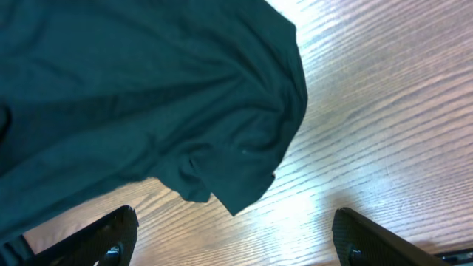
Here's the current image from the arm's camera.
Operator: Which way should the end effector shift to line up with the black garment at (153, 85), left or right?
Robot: Left
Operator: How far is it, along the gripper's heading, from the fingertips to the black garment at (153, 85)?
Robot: 24.0 cm
